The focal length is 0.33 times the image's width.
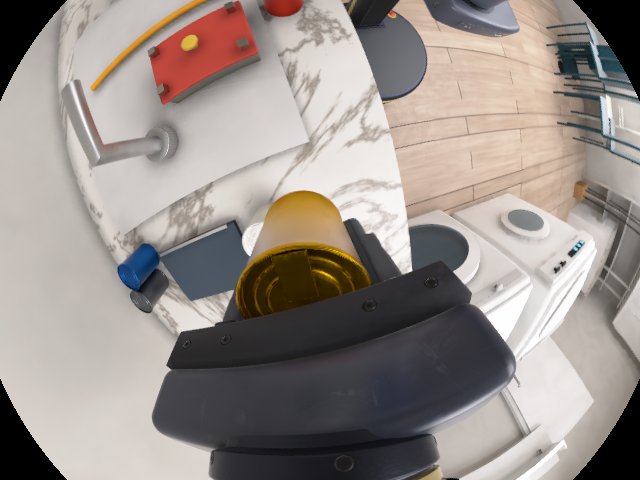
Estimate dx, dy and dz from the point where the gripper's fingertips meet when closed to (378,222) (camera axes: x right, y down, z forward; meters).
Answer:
(0.114, -0.035, 0.210)

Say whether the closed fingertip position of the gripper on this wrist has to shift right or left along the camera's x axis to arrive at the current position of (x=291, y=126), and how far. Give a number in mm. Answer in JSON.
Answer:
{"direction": "left", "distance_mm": 32}

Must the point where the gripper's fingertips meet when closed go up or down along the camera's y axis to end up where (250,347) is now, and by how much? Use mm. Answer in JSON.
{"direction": "down", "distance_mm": 30}

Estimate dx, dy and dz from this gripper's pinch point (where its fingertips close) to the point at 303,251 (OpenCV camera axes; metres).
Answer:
(0.003, 0.000, -0.078)

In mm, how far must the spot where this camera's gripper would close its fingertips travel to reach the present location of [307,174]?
194

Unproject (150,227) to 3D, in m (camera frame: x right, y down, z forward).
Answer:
(-0.341, -0.025, 0.326)

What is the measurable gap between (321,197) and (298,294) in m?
0.080

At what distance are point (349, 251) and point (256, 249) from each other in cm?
4.0

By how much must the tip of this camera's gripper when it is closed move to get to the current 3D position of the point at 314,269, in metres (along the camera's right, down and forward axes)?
(0.007, 0.008, -0.071)

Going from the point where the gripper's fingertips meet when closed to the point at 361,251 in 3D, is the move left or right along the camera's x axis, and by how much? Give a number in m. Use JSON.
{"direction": "right", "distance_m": 0.031}

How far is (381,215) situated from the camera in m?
0.360

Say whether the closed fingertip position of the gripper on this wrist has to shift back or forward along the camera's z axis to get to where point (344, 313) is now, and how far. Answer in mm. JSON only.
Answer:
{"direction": "back", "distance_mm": 96}

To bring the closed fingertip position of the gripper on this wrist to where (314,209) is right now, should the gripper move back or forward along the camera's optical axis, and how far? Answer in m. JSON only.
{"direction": "back", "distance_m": 0.041}

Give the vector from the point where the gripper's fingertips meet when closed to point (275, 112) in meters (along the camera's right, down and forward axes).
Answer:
(-0.055, -0.189, 0.106)

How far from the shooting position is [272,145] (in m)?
0.284

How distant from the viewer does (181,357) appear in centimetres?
5.9

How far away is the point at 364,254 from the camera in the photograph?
106 mm

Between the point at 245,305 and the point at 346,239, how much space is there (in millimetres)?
57

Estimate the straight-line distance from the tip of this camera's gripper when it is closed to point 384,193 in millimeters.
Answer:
237

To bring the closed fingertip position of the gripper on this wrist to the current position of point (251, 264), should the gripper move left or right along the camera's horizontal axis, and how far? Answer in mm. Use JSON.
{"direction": "left", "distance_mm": 17}
